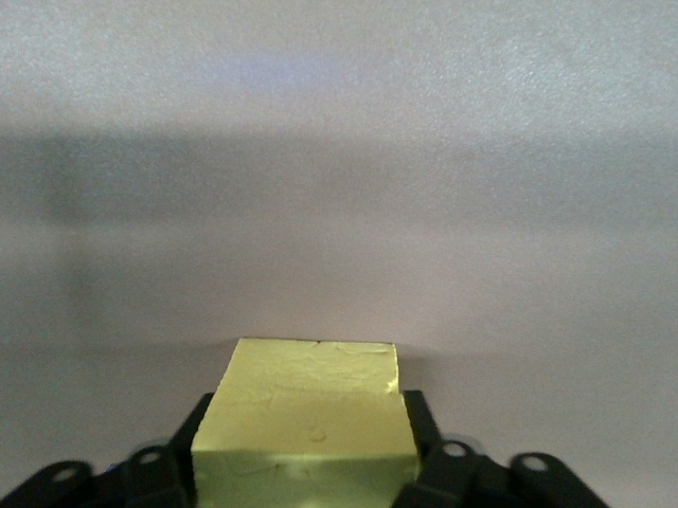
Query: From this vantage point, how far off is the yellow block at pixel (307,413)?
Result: 12.1 centimeters.
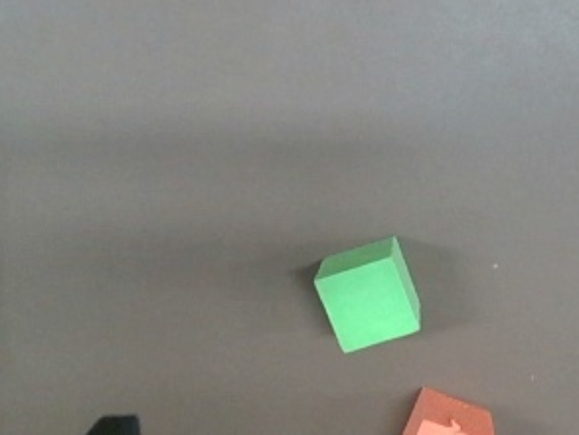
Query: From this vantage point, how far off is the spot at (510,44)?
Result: 55.9 centimeters.
